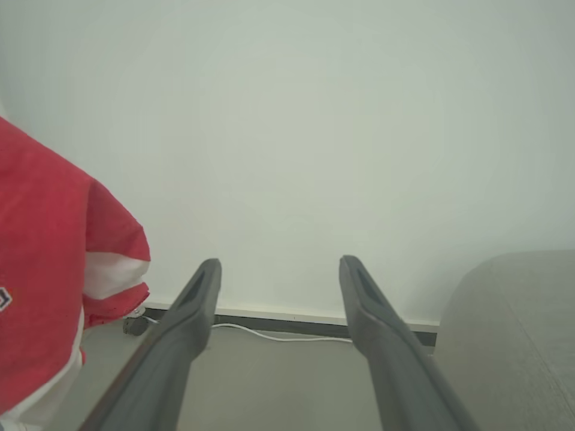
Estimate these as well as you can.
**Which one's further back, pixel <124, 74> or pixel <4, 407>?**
pixel <124, 74>

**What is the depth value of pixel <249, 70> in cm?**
53.2

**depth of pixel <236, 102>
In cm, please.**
56.0

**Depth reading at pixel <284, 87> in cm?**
53.2

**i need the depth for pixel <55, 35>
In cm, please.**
57.1

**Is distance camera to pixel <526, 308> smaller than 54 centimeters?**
yes

